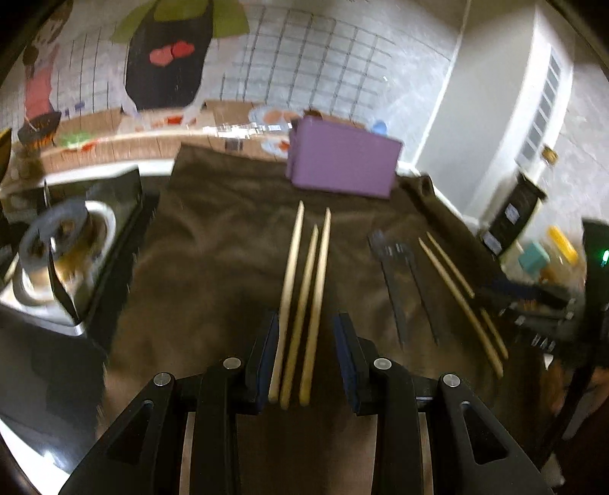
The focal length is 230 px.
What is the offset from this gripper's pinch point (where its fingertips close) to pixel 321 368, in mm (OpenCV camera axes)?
(13, 52, 36)

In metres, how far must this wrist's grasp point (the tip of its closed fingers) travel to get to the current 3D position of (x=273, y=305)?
0.074

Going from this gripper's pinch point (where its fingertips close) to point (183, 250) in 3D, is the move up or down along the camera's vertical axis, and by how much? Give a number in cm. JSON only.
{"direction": "up", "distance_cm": 4.1}

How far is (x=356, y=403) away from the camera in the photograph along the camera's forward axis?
0.065 m

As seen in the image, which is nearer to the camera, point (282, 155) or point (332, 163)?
point (332, 163)

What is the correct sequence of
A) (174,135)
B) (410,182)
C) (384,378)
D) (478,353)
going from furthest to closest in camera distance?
(410,182) → (174,135) → (478,353) → (384,378)

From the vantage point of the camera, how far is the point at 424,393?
2.44 inches

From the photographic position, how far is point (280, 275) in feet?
0.737

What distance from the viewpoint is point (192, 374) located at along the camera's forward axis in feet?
0.448

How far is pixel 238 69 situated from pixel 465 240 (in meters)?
0.471

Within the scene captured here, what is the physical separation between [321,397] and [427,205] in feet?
1.169

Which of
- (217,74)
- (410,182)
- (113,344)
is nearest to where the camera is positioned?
(113,344)

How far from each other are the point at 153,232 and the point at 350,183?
293 millimetres

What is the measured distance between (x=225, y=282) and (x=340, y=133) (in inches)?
10.22

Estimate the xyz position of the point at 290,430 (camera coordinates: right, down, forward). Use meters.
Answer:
(-0.010, 0.117, 0.127)

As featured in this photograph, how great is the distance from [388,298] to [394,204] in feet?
0.711

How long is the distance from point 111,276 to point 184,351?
4.54 inches

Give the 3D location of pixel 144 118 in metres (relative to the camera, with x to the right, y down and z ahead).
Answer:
(-0.301, -0.260, 0.303)

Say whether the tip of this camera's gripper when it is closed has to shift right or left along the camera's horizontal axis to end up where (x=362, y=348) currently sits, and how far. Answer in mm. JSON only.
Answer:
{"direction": "right", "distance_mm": 23}

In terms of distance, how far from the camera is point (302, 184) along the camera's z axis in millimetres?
344

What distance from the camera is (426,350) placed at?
0.195 meters

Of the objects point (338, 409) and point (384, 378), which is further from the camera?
point (338, 409)

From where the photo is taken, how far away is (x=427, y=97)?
35.9 centimetres

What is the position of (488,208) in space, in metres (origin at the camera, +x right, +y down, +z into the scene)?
(0.352, -0.094, 0.341)

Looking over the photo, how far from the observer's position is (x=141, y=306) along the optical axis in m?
0.156

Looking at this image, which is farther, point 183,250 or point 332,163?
point 332,163

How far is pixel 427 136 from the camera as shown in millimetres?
424
